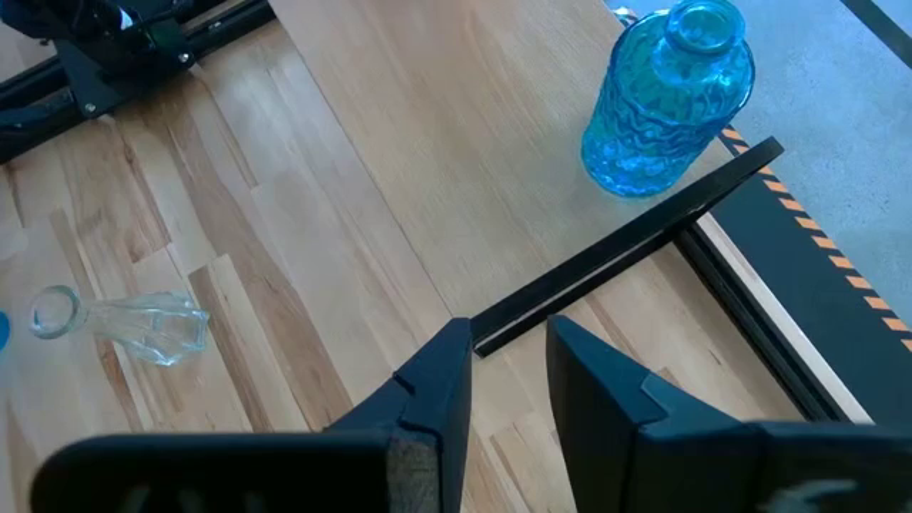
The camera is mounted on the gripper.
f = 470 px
[INFO] L/R of the blue vase w.r.t. gripper: right
[INFO] Image-frame vertical shift to point the jaws at the blue vase: up
